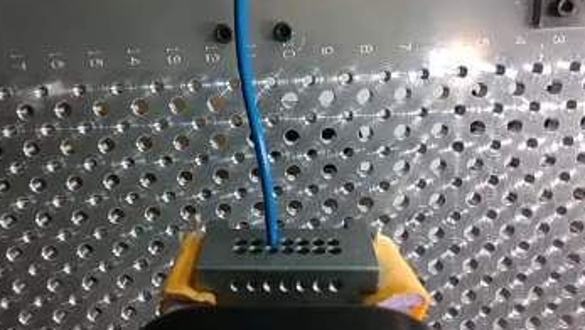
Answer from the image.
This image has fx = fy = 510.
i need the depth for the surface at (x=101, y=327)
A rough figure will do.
Approximately 0.30 m.
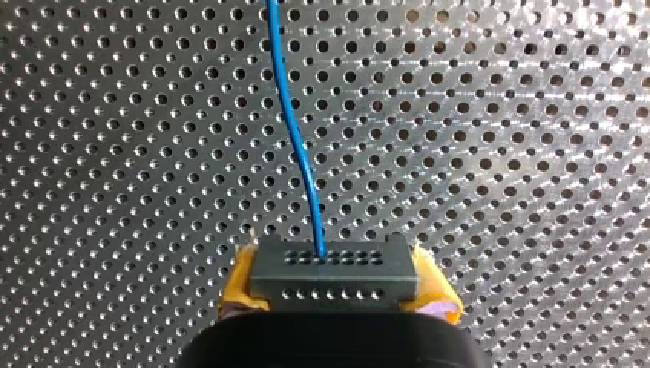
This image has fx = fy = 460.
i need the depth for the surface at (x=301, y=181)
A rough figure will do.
Approximately 0.35 m.
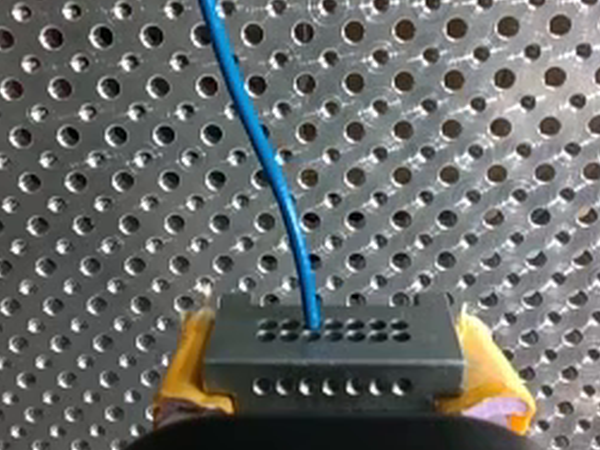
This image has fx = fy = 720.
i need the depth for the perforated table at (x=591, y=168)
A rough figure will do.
Approximately 0.31 m.
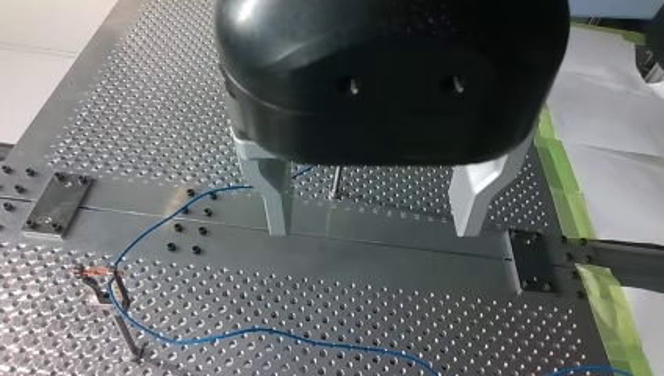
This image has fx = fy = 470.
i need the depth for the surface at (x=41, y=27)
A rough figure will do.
Approximately 1.77 m.
